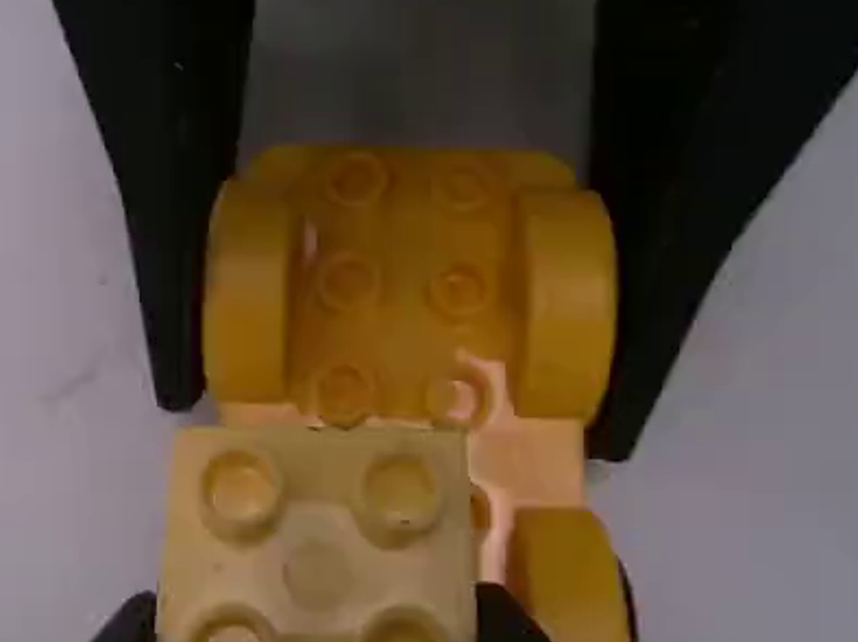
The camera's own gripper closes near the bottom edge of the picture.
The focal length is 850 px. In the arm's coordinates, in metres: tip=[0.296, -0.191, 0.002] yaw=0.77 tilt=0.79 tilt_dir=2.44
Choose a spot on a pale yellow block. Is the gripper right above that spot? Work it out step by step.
Pale yellow block: at (314, 571)
Going straight down, the gripper lands at: (319, 636)
Gap right in the picture ≈ 0.001 m
Gap up in the picture ≈ 0.006 m
Picture right, in the arm's axes = (cos(yaw), sin(yaw)) = (cos(0.77), sin(0.77)) = (0.718, 0.696)
Picture up, in the arm's axes = (-sin(yaw), cos(yaw)) = (-0.696, 0.718)
Move = gap right × picture right + gap up × picture up = 0.001 × (0.718, 0.696) + 0.006 × (-0.696, 0.718) = (-0.003, 0.005) m
Target = tip + move = (0.296, -0.191) + (-0.003, 0.005) = (0.293, -0.186) m
Length of the move = √((-0.003)² + 0.005²) = 0.006 m
Lined up (within 0.02 m)? 0.006 < 0.02, so yes
